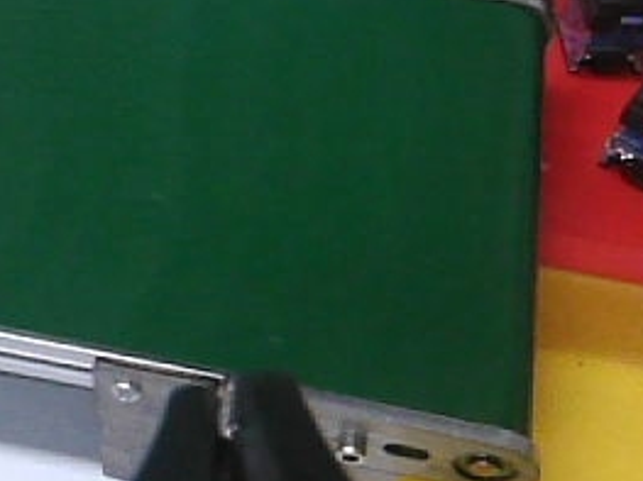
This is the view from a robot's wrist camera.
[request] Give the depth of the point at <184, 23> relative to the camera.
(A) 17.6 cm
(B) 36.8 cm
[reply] (B) 36.8 cm
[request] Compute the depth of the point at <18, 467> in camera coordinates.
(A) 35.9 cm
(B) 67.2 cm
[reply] (A) 35.9 cm
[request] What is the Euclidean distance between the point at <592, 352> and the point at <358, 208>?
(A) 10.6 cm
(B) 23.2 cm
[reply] (A) 10.6 cm
